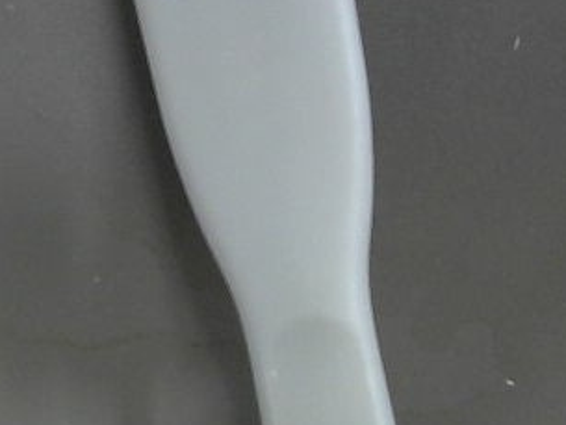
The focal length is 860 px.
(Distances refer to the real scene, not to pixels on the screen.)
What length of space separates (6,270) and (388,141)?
99 millimetres

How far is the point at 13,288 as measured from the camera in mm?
209

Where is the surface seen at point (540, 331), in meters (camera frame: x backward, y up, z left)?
(-0.214, -0.029, -0.063)

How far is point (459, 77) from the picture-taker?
20.7cm

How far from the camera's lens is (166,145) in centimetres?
20.6

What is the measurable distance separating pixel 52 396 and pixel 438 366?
0.096 metres

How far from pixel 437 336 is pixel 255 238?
5.3 centimetres

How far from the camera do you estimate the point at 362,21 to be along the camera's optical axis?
20.5 centimetres

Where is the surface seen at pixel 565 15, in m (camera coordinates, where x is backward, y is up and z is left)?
(-0.206, 0.046, -0.066)

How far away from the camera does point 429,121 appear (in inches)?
8.18

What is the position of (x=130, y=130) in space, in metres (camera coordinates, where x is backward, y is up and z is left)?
(-0.206, 0.020, 0.037)

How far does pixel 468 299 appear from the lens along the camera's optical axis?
0.213m

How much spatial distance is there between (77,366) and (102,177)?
48 millimetres

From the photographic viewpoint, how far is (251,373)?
8.38 inches

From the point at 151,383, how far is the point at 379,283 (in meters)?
0.062

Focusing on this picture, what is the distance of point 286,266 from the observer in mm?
197

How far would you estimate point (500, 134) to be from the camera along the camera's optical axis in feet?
0.684

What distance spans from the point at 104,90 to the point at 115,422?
83 millimetres
